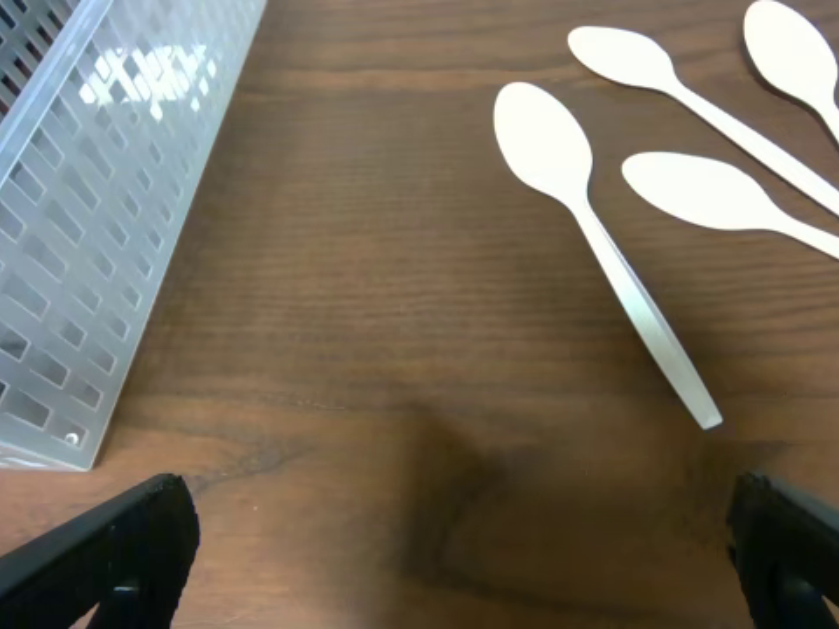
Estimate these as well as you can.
[request] teleop check: sideways distance from claw to the white basket at x=65, y=93?
[reply] left by 122 mm
[request] To center the gripper's aim on the white basket at x=65, y=93, which vertical direction in the camera picture?
[reply] up
[request] Let me know the depth of the white basket at x=65, y=93.
[reply] 177 mm
